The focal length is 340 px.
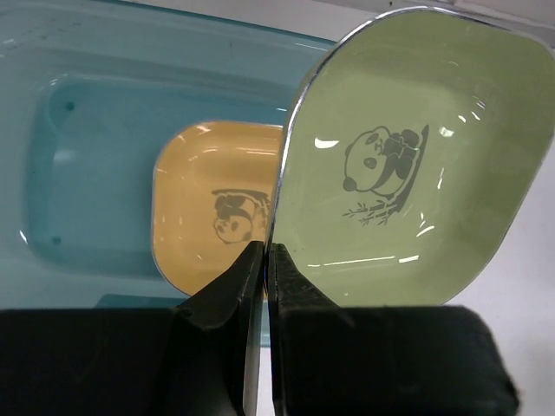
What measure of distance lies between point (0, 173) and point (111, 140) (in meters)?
0.095

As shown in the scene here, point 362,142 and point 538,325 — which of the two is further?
point 538,325

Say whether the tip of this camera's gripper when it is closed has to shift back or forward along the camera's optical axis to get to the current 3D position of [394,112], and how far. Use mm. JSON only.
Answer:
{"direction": "forward", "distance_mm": 28}

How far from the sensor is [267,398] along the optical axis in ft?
1.144

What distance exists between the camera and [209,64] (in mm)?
339

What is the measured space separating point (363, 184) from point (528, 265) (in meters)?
0.338

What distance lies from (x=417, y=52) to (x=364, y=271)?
12.2cm

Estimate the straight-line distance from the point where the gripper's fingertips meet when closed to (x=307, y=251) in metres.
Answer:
0.050

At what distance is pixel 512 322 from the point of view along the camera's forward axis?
0.398 metres

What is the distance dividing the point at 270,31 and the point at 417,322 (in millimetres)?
377

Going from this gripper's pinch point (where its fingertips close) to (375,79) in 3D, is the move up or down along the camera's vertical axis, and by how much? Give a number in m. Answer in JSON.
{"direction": "up", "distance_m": 0.081}

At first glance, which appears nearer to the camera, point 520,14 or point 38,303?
point 38,303

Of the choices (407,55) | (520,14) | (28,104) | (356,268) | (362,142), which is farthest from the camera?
(520,14)

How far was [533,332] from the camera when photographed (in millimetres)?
403

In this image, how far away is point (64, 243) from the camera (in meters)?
0.318

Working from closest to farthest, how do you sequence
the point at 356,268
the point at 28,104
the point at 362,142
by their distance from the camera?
the point at 362,142 < the point at 356,268 < the point at 28,104

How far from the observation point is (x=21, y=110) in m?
0.301

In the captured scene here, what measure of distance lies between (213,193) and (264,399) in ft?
0.722

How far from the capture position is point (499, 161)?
7.68 inches

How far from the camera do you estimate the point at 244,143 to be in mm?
288

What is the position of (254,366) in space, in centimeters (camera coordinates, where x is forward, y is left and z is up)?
(10.2, 0.8, -4.6)

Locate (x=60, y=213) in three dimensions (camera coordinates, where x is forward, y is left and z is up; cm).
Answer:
(31.7, 20.7, -0.1)

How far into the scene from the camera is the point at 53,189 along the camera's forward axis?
316 millimetres

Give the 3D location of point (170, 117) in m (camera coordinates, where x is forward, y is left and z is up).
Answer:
(0.334, 0.108, 0.094)

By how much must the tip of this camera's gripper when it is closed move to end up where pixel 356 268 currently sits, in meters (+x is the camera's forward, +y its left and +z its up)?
(0.056, -0.052, -0.017)

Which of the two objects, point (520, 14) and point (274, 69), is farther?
point (520, 14)

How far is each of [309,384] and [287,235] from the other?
0.158 m
